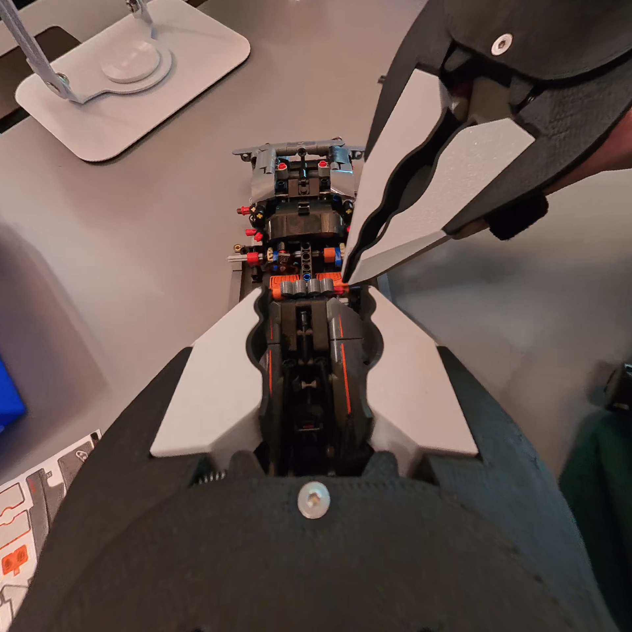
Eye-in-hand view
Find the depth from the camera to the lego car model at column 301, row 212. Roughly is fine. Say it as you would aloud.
Eighteen centimetres.
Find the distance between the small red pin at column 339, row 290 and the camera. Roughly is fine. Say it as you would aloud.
Seventeen centimetres.
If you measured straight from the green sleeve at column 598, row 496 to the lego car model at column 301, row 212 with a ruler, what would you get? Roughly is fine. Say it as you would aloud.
Twenty-five centimetres.
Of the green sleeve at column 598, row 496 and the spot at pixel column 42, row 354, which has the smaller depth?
The green sleeve at column 598, row 496.
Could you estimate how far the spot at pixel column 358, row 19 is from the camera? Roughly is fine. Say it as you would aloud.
Thirty-one centimetres.
